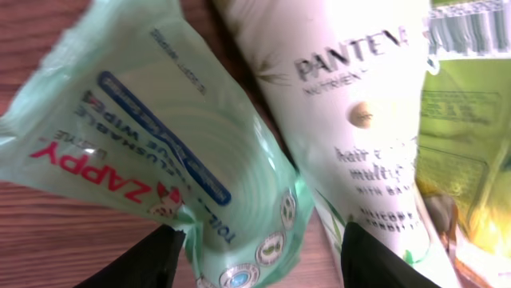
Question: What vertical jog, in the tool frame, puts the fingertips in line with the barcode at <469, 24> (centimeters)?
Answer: up 7.1 centimeters

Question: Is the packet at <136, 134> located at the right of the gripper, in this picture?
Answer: no

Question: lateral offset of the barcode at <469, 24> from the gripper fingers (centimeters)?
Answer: right 6.2 centimeters

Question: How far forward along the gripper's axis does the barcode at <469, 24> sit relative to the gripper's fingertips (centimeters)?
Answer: 1.1 centimeters

